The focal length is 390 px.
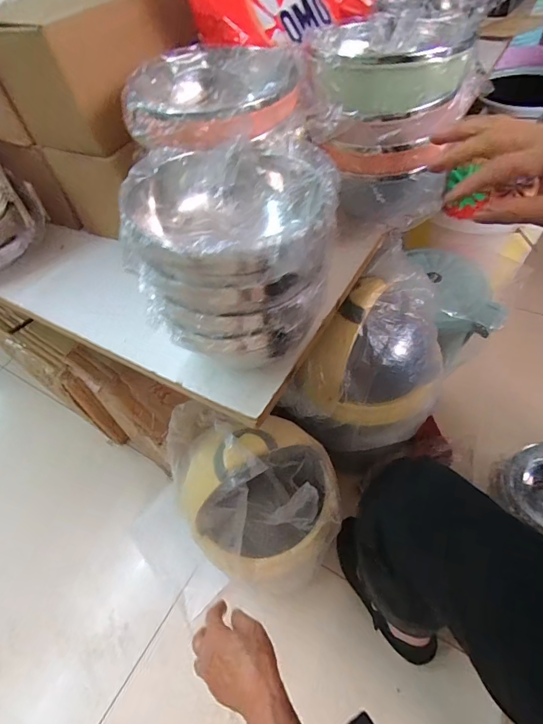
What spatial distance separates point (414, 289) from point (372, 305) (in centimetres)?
7.6

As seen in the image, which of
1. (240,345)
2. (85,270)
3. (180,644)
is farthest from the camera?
(180,644)

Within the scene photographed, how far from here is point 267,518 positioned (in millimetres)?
496

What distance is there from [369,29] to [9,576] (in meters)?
1.060

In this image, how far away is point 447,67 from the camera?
0.349 metres

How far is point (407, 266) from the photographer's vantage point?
0.556 m

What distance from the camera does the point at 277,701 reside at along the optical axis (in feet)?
1.135

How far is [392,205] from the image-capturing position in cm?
46.2

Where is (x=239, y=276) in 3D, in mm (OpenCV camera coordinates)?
(-21, -57, 256)

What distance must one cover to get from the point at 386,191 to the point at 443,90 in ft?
0.338

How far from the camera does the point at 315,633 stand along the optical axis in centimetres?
65.1

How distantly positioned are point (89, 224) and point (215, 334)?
1.254ft

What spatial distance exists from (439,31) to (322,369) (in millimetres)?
408

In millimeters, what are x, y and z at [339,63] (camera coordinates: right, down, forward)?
(62, -274, 351)

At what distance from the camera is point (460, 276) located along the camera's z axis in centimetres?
76.0

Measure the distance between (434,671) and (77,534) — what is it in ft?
2.317

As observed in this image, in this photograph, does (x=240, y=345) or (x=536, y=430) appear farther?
(x=536, y=430)

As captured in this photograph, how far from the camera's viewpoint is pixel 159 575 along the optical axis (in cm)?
74.3

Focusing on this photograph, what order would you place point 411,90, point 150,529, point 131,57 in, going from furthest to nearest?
point 150,529 > point 131,57 > point 411,90

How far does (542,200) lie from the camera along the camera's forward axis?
0.306 metres

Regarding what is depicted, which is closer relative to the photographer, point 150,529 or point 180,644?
point 180,644

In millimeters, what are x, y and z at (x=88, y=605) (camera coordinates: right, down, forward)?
(-342, 454, 732)

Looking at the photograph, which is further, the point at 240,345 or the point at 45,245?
the point at 45,245
